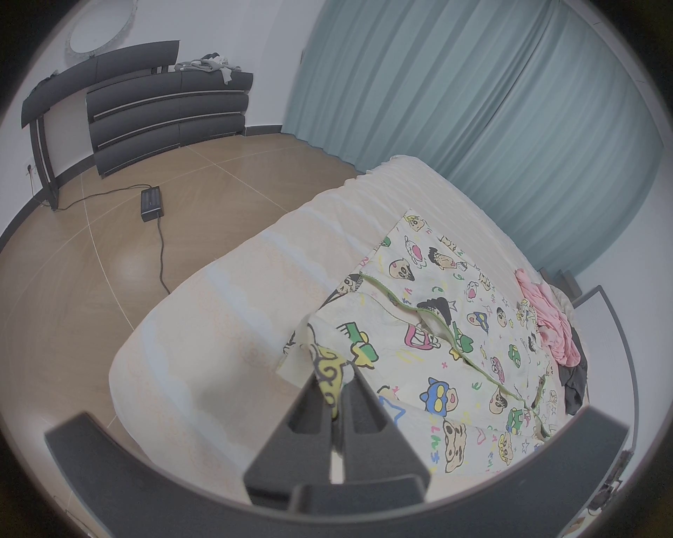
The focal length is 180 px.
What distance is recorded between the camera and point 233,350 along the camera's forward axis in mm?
113

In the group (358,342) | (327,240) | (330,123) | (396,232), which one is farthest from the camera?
(330,123)

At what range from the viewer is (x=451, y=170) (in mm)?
1170

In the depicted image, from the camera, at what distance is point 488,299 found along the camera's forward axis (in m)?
0.290

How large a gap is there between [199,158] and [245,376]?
1.423m

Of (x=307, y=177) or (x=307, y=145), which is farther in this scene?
(x=307, y=145)

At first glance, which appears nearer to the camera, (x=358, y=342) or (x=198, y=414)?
(x=198, y=414)

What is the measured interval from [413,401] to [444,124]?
5.419 feet

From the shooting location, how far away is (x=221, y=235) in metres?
0.662

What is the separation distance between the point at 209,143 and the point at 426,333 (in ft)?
5.774

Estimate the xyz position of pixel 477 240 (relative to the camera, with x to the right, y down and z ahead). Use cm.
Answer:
(45.6, -9.2, 49.1)

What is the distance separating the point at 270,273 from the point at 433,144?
1.591m

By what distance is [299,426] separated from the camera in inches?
1.96

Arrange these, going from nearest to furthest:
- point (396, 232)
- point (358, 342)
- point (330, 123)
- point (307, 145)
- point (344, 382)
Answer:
point (344, 382)
point (358, 342)
point (396, 232)
point (330, 123)
point (307, 145)

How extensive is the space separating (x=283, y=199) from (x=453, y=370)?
101.3cm

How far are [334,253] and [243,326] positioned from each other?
126mm

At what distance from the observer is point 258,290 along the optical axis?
0.151 meters

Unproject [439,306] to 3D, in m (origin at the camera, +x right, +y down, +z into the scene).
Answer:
(0.122, 0.044, 0.193)

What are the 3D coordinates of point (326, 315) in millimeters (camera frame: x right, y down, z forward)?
(-7, 38, 145)

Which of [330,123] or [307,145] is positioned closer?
[330,123]

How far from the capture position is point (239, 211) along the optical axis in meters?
0.774

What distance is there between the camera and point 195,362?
0.097m

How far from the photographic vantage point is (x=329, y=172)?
1371mm
